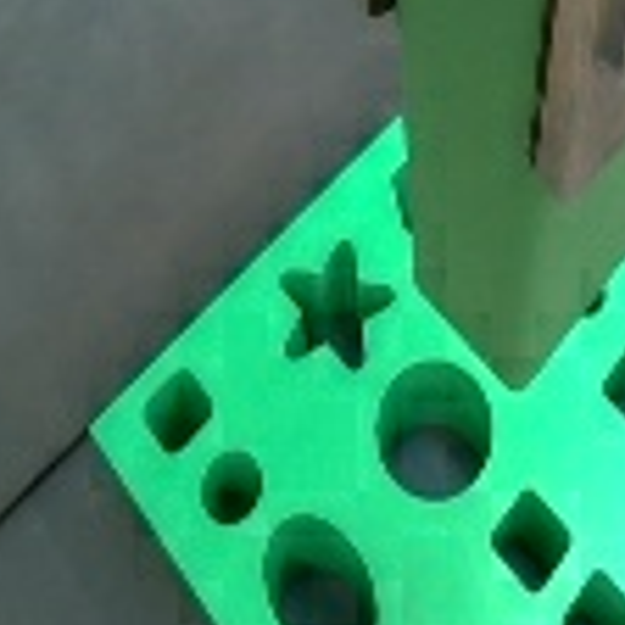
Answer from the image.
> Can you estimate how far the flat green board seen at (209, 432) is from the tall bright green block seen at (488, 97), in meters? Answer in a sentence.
The tall bright green block seen at (488, 97) and the flat green board seen at (209, 432) sit about 0.281 m from each other.
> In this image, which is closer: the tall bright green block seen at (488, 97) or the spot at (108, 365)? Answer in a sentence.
Weighing the tall bright green block seen at (488, 97) against the spot at (108, 365) for camera distance, the nearer is the tall bright green block seen at (488, 97).
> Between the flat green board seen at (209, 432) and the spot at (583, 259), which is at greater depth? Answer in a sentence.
Measured from the camera, the farther of the flat green board seen at (209, 432) and the spot at (583, 259) is the flat green board seen at (209, 432).
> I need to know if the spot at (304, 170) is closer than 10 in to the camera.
No.
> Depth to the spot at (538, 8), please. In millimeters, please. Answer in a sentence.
The spot at (538, 8) is at a depth of 118 mm.
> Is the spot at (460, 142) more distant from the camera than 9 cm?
Yes.
